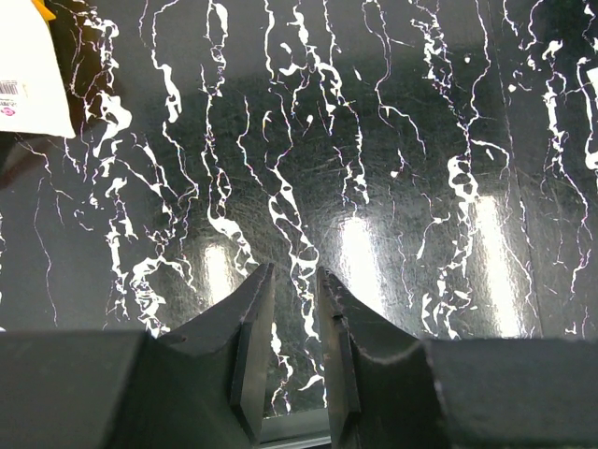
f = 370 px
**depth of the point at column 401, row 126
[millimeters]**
329 mm

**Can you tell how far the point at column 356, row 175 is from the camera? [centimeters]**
32.8 cm

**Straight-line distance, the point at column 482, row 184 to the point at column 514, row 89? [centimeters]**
9.3 cm

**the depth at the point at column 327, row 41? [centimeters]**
32.8 cm

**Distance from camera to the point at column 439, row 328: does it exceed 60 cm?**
no

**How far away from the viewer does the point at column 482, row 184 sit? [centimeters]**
33.1 cm

